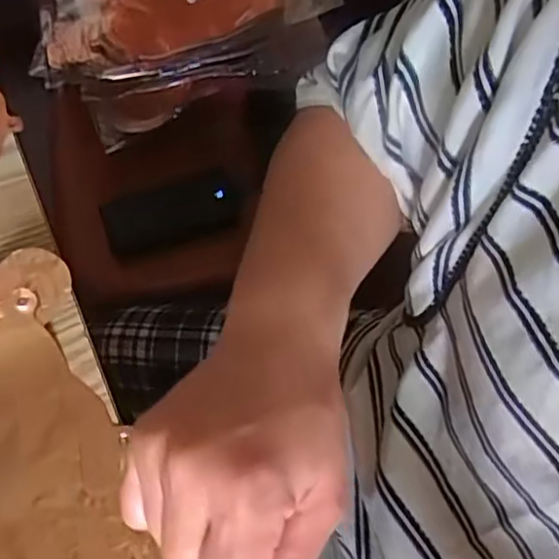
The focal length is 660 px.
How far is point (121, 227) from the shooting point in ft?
2.66

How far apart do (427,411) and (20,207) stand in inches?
10.72

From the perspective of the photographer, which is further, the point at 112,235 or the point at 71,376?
the point at 112,235

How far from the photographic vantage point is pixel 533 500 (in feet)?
0.95

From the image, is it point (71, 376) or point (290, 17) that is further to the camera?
point (290, 17)

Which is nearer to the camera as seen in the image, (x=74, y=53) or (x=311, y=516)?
(x=311, y=516)

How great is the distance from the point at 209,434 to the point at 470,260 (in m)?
0.16

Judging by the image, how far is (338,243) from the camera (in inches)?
12.76

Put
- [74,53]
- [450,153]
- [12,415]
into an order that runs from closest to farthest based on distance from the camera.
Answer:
[450,153], [12,415], [74,53]

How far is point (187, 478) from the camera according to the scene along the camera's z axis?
22.6 centimetres

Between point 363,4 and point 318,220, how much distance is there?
1.86m

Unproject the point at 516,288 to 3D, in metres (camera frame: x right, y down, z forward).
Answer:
(0.100, 0.004, 0.280)

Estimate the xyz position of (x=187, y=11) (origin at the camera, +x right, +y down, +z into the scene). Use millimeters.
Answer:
(-115, -334, 823)

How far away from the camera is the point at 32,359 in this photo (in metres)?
0.35

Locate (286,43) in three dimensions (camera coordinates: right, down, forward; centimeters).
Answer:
(0.8, -28.5, 80.1)

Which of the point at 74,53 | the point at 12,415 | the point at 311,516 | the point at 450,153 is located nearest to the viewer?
the point at 311,516

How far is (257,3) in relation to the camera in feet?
2.72

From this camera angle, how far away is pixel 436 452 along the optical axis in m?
0.37

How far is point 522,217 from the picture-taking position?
0.28m

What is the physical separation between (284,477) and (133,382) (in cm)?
39.2

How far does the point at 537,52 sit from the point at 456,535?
24.6 centimetres

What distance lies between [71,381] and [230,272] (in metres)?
0.46

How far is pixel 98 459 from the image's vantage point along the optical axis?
0.33 meters
